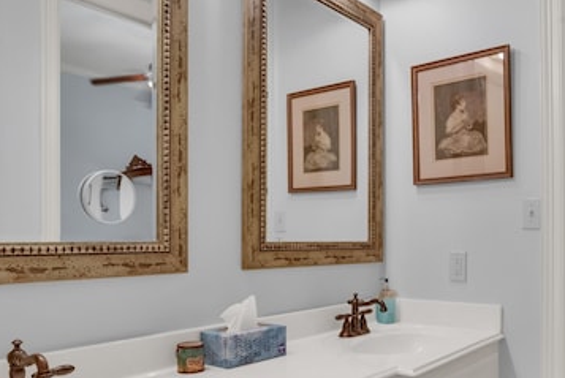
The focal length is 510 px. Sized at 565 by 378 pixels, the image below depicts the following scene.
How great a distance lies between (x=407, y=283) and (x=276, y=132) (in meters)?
0.85

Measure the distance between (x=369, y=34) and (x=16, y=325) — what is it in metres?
1.67

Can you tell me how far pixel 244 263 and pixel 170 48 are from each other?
2.17 feet

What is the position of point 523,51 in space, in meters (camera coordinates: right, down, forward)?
(0.88, -0.51, 1.82)

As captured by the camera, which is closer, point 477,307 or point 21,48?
point 21,48

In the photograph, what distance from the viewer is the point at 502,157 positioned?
5.95 ft

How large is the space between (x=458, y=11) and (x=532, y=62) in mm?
391

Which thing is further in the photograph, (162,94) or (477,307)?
(477,307)

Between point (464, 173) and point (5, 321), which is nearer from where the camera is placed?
point (5, 321)

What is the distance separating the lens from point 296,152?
73.9 inches

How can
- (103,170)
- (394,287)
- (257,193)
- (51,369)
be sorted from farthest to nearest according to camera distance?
(394,287) → (257,193) → (103,170) → (51,369)

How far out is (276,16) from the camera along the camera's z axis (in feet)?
5.99

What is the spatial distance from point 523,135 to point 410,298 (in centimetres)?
79

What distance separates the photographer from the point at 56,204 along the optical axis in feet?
4.26

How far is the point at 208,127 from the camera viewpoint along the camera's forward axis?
1600mm

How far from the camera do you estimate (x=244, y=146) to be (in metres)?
1.69

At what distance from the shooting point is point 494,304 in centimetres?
180

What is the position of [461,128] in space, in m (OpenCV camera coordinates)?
(0.70, -0.24, 1.96)

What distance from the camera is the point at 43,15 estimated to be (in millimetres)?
1324

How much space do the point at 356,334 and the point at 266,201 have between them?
0.57m

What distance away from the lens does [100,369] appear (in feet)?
4.14

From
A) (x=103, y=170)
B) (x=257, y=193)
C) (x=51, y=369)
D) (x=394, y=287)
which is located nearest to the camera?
(x=51, y=369)

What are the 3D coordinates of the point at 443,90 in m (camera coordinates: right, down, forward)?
(0.65, -0.39, 2.03)
